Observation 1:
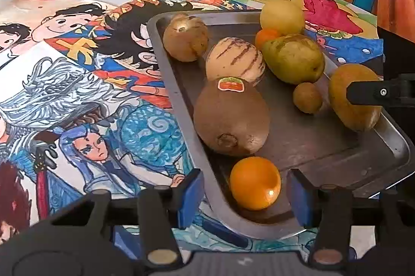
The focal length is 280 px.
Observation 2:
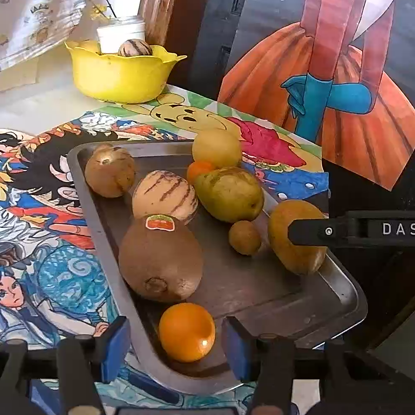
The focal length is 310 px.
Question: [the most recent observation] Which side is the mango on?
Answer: Right.

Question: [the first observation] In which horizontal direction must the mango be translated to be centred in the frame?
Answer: Left.

